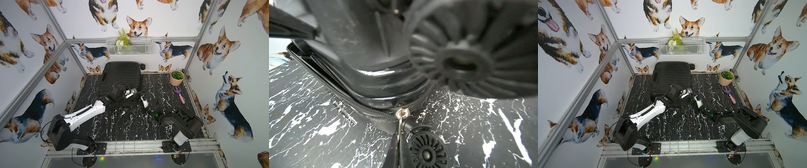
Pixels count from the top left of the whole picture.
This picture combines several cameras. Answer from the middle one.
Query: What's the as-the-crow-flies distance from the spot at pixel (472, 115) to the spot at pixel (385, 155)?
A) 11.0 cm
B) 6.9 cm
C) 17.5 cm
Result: C
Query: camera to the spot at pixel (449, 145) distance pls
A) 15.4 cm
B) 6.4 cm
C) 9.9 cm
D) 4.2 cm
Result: A
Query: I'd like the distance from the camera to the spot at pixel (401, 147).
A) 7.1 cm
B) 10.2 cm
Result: A
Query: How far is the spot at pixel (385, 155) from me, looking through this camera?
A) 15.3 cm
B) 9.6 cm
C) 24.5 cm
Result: A
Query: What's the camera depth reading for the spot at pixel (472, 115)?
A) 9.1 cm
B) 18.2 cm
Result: B
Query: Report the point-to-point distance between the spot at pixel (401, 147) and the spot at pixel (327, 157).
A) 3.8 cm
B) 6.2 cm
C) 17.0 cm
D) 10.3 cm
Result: C
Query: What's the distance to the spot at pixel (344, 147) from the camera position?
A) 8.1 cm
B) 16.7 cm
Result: B
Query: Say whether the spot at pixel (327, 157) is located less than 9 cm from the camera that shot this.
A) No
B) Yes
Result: A
